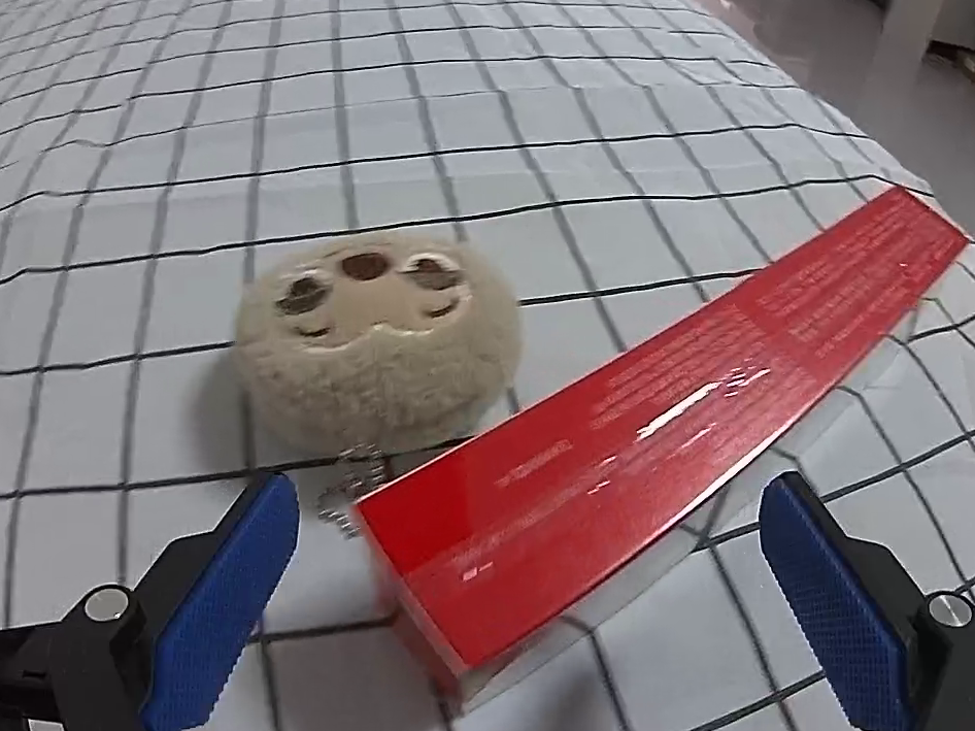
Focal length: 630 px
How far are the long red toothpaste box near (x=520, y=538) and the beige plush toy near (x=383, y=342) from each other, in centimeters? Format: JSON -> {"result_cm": 6.1}
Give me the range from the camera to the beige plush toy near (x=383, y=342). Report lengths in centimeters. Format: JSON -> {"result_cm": 14.4}
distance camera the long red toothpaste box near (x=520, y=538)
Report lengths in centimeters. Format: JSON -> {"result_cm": 10.2}
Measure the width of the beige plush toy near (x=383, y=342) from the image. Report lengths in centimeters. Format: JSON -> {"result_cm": 7.2}
